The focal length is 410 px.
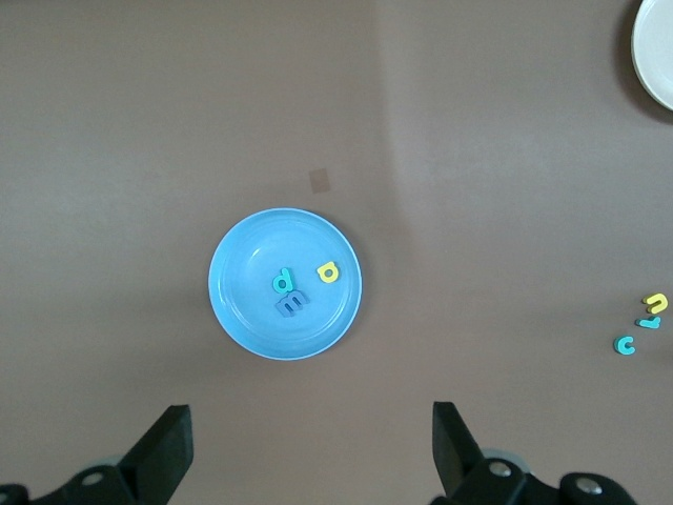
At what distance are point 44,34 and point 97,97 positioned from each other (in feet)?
0.335

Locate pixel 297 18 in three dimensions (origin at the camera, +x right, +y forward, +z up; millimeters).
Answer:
(-55, 517, 305)

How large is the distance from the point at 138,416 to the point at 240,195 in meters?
0.345

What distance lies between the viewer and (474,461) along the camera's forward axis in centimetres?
11.3

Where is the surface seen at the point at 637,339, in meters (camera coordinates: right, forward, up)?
(0.400, 0.542, -0.110)

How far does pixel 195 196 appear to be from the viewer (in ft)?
1.779

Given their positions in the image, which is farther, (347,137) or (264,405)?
(264,405)

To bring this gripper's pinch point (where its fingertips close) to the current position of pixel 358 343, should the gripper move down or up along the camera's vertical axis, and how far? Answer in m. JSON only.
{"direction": "down", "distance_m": 0.055}

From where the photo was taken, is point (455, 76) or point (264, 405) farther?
point (264, 405)

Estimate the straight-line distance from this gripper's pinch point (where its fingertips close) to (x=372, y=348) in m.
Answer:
0.398

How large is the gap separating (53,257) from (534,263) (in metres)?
0.653

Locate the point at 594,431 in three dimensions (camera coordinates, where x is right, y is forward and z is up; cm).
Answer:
(35.1, 55.6, -24.1)

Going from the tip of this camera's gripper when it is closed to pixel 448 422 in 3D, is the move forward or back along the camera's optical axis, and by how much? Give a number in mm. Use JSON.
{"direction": "back", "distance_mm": 33}

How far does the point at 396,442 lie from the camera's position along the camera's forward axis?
0.565m

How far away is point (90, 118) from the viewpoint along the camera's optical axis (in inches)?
21.13

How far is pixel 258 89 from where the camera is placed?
52.7 cm

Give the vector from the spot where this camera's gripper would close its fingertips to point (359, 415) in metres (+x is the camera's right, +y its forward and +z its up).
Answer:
(0.037, 0.399, -0.156)

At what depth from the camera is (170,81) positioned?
0.529 meters

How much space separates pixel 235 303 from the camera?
54.5 centimetres

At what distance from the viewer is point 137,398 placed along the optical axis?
1.870ft

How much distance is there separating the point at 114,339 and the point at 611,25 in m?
0.773

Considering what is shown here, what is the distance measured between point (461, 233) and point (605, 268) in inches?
7.78

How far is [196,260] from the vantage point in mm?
550

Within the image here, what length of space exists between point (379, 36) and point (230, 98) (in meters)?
0.207
